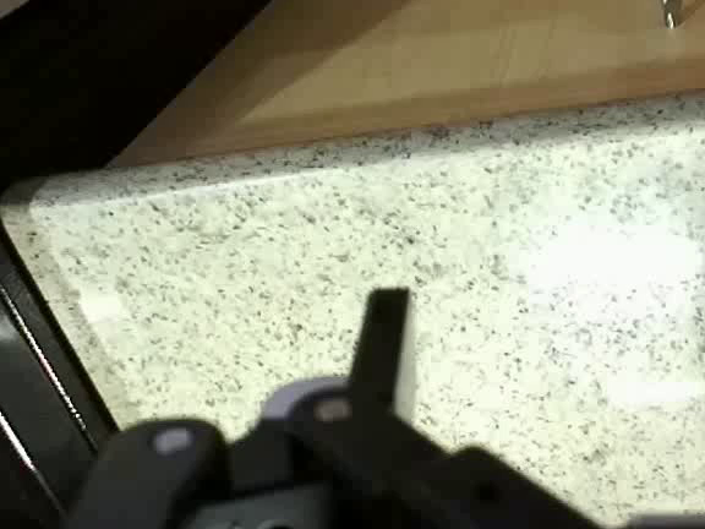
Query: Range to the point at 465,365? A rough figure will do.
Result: 48 cm
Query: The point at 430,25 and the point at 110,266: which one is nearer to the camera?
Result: the point at 110,266
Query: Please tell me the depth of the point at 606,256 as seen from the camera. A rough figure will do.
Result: 42 cm
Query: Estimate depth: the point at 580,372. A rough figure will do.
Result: 46 cm
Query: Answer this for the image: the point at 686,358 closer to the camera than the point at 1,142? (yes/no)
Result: yes
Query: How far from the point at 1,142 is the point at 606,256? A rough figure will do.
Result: 33 cm
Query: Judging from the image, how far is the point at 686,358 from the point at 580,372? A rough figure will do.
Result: 6 cm
